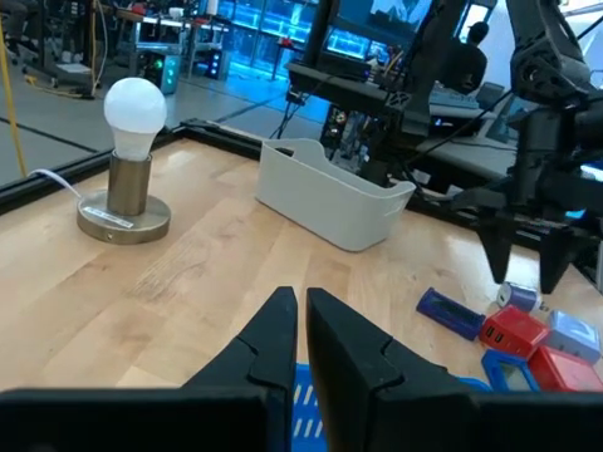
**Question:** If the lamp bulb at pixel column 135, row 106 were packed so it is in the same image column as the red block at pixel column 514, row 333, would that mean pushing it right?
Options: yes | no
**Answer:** yes

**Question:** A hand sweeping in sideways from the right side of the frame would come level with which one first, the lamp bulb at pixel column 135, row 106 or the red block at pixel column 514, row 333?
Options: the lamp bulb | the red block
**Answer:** the red block

